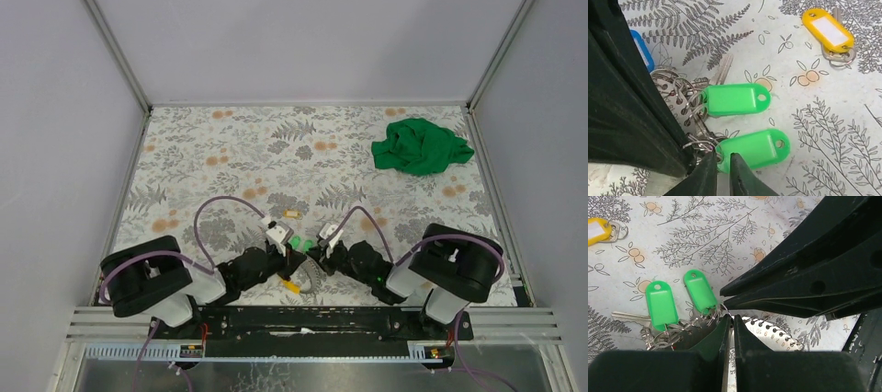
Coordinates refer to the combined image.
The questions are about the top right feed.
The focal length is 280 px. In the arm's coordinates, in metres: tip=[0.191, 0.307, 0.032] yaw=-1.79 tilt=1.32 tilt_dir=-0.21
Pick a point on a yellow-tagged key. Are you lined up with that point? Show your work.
Yellow-tagged key: pixel (827, 29)
Going straight down, the gripper lands at: (723, 173)
Gap right in the image ≈ 0.079 m
Gap up in the image ≈ 0.111 m
Image right, in the arm's axes = (cos(yaw), sin(yaw)) = (cos(-1.79), sin(-1.79)) = (-0.217, -0.976)
Image up, in the arm's axes = (-sin(yaw), cos(yaw)) = (0.976, -0.217)
Move = gap right × image right + gap up × image up = 0.079 × (-0.217, -0.976) + 0.111 × (0.976, -0.217) = (0.091, -0.101) m
Goal = tip + move = (0.191, 0.307) + (0.091, -0.101) = (0.282, 0.206) m
Distance to move = √(0.091² + (-0.101)²) = 0.136 m
Lined up (within 0.02 m)? 0.136 ≥ 0.02, so no
